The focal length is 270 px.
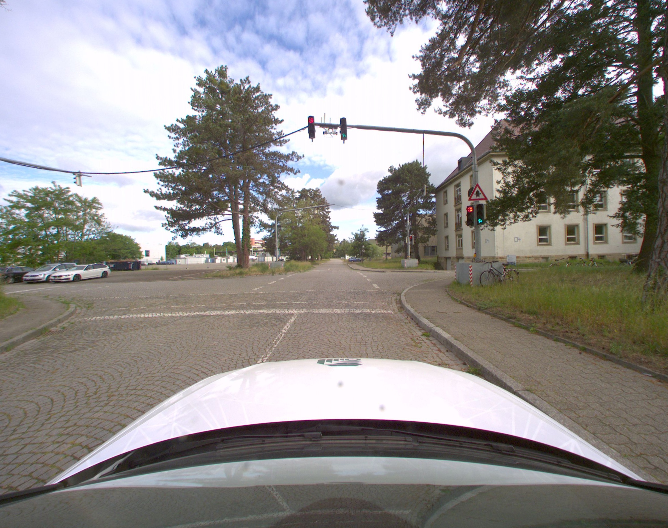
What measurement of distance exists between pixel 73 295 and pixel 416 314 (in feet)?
56.6

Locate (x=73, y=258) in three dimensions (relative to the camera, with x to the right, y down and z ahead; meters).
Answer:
(-28.86, -0.66, 29.65)

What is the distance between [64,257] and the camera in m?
32.4

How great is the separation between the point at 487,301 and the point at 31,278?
108 ft

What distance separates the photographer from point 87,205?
3436 cm

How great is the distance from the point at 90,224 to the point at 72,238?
607 cm

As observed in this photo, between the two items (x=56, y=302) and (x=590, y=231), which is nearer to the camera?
(x=56, y=302)

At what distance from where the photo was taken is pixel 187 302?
394 inches

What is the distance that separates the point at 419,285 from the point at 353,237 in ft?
143

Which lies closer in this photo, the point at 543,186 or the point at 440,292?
the point at 543,186

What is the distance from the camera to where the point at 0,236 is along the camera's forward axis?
1060 inches

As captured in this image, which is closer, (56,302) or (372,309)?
(372,309)

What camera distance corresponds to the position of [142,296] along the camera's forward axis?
40.8ft

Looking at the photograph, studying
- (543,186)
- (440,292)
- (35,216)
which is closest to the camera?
(543,186)

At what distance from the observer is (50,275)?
23.4m

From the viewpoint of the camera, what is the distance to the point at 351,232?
54.9 metres

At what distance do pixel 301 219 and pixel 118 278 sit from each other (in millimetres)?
38729

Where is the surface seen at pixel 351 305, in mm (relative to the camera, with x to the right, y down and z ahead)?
(551, 1300, 8597)

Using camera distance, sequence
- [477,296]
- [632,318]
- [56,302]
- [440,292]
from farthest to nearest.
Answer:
[56,302] > [440,292] > [477,296] > [632,318]

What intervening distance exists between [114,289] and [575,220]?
134ft

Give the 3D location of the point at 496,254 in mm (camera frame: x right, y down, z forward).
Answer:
(17304, -985, 28184)

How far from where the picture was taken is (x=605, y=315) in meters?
4.24

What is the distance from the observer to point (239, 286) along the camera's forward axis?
1523cm
